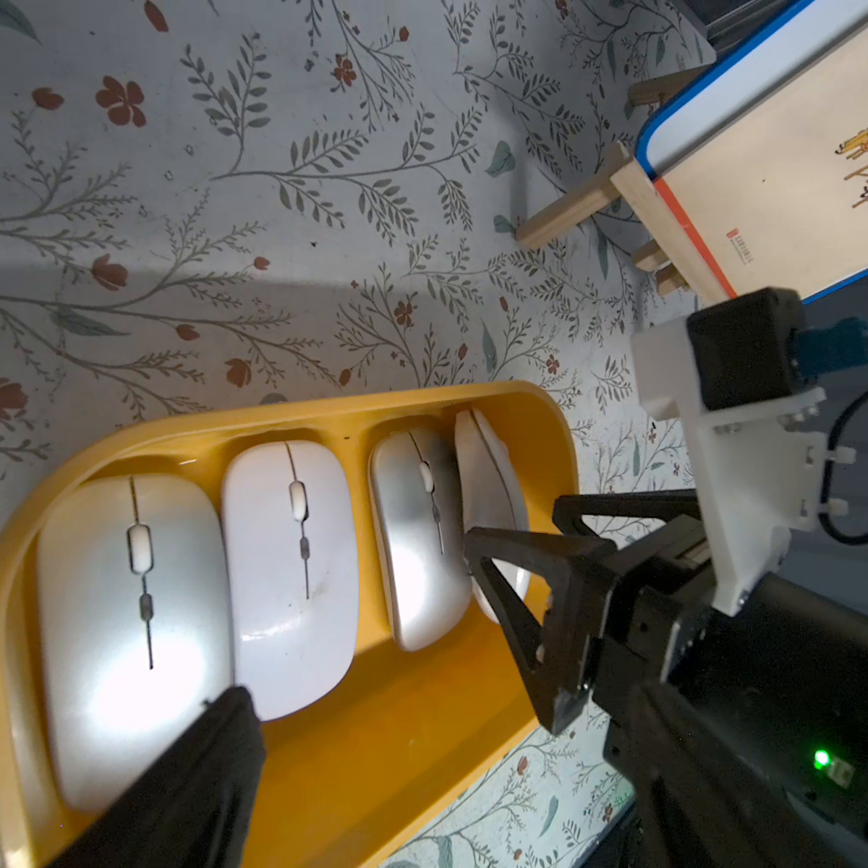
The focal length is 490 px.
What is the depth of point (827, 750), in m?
0.135
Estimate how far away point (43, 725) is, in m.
0.145
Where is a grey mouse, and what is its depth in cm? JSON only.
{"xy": [414, 471], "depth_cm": 24.4}
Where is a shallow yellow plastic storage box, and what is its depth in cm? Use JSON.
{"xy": [375, 754], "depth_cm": 22.3}
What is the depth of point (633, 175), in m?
0.261
